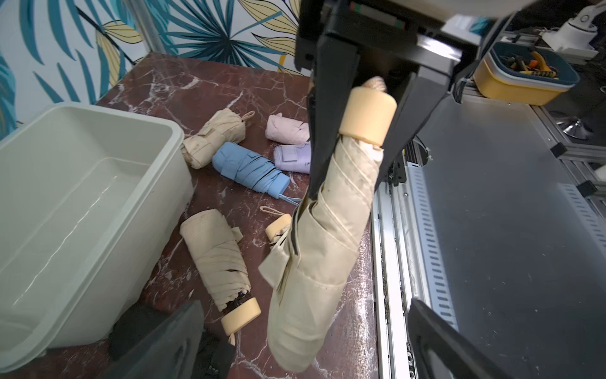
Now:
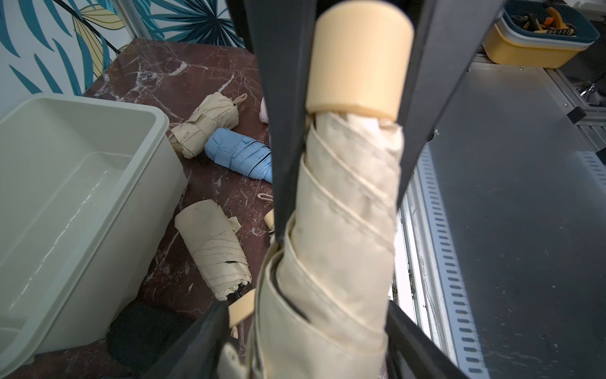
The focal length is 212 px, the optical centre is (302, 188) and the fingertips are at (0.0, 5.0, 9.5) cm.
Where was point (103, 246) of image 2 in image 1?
[117, 248]
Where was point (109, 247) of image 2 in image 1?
[121, 250]
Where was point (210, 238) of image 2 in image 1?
[214, 246]
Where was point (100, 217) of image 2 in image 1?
[118, 221]
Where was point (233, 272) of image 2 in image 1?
[234, 280]
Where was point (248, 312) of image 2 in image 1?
[247, 319]
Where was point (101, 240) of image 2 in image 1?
[116, 242]
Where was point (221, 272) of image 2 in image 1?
[222, 280]
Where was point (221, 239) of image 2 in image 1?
[224, 247]
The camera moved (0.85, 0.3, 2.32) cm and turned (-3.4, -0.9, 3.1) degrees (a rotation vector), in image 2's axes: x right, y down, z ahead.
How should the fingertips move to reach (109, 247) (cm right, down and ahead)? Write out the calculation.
Match in image 1: (121, 250)
Lens distortion: small
With the camera's turn undone = (121, 250) rotated by (3.4, 0.9, -3.1) degrees = (133, 245)
Disparity in x = 133 - 109 = 24 px
Pixels from centre = 133 - 302 = -169 px
Depth = (focal length * move right - pixels from centre * move ahead) / disparity = (212 * 0.85 - (-169) * 2.32) / 24 = (180.2 - (-392.08)) / 24 = 572.28 / 24 = 23.8 cm
Right of the camera ≈ -21.7 cm
Down from the camera ≈ 6.2 cm
Offset = (right, down, depth) - fingertips = (-21.7, 6.2, 23.8) - (0.0, 5.0, 9.5) = (-21.7, 1.2, 14.3) cm
Would the fingertips close on that exact spot? no
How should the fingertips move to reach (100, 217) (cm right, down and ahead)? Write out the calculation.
Match in image 1: (118, 221)
Lens distortion: small
With the camera's turn undone = (118, 221) rotated by (3.4, 0.9, -3.1) degrees = (127, 217)
Disparity in x = 127 - 100 = 27 px
Pixels from centre = 127 - 302 = -175 px
Depth = (focal length * move right - pixels from centre * move ahead) / disparity = (212 * 0.85 - (-175) * 2.32) / 27 = (180.2 - (-406)) / 27 = 586.2 / 27 = 21.7 cm
Right of the camera ≈ -20.7 cm
Down from the camera ≈ 2.8 cm
Offset = (right, down, depth) - fingertips = (-20.7, 2.8, 21.7) - (0.0, 5.0, 9.5) = (-20.7, -2.2, 12.2) cm
Would the fingertips close on that exact spot? no
